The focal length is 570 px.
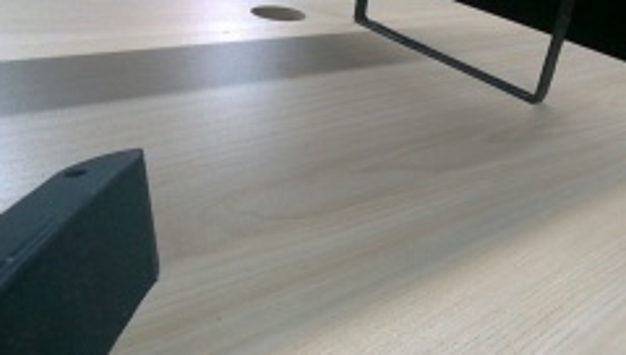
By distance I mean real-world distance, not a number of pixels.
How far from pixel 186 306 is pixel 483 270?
0.119m

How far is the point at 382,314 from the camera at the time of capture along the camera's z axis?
0.692ft

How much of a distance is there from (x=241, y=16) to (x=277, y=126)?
26.1cm

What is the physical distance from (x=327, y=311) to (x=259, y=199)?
7.8 centimetres

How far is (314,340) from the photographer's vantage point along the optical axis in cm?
19.8

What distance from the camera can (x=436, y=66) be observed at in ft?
1.601

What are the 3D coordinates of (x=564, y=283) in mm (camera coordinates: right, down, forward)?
(106, 45, 233)

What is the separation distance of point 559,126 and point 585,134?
0.019m

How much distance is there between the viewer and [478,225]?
267 millimetres

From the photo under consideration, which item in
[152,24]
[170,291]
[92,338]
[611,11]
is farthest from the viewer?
[611,11]

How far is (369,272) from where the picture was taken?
9.11 inches

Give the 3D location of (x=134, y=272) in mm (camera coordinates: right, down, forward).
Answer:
(-26, 14, 90)

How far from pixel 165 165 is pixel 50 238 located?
22.5cm

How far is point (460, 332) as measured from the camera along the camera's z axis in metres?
0.204

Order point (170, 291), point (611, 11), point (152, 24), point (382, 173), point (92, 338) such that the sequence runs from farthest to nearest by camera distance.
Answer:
1. point (611, 11)
2. point (152, 24)
3. point (382, 173)
4. point (170, 291)
5. point (92, 338)

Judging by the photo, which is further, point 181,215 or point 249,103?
point 249,103

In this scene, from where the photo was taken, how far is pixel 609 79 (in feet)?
1.704

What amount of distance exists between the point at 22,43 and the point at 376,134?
0.271 meters

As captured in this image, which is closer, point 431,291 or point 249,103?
point 431,291

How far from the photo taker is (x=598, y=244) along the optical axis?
26.2 cm

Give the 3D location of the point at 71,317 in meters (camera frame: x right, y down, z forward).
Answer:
(-0.029, 0.017, 0.075)

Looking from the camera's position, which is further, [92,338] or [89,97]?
[89,97]

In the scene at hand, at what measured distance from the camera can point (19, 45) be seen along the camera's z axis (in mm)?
423
